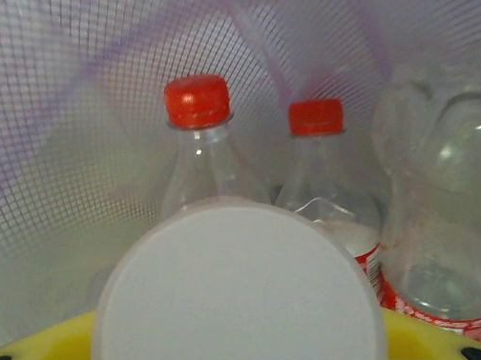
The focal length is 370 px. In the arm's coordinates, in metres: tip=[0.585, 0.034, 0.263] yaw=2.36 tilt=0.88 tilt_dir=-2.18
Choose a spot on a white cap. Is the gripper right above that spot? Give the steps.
White cap: pixel (237, 299)
Where the gripper would land: (234, 311)
Gap right in the image ≈ 0.009 m
Gap up in the image ≈ -0.001 m
Image right, in the arm's axes = (cos(yaw), sin(yaw)) = (cos(2.36), sin(2.36)) = (-0.710, 0.704)
Image up, in the arm's axes = (-sin(yaw), cos(yaw)) = (-0.704, -0.710)
Move = gap right * image right + gap up * image up = 0.009 * (-0.710, 0.704) + (-0.001) * (-0.704, -0.710) = (-0.006, 0.007) m
New position = tip + move = (0.585, 0.034) + (-0.006, 0.007) = (0.579, 0.041) m
Distance to move = sqrt((-0.006)^2 + 0.007^2) = 0.009 m
Lined up (within 0.02 m)? 0.009 < 0.02, so yes
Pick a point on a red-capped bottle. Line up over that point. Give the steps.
Red-capped bottle: pixel (211, 170)
Where the gripper would land: (234, 311)
Gap right in the image ≈ -0.024 m
Gap up in the image ≈ 0.070 m
Image right, in the arm's axes = (cos(yaw), sin(yaw)) = (cos(2.36), sin(2.36)) = (-0.710, 0.704)
Image up, in the arm's axes = (-sin(yaw), cos(yaw)) = (-0.704, -0.710)
Move = gap right * image right + gap up * image up = -0.024 * (-0.710, 0.704) + 0.070 * (-0.704, -0.710) = (-0.032, -0.067) m
New position = tip + move = (0.585, 0.034) + (-0.032, -0.067) = (0.553, -0.033) m
Distance to move = sqrt((-0.032)^2 + (-0.067)^2) = 0.074 m
Already lined up (within 0.02 m)? 0.074 >= 0.02, so no
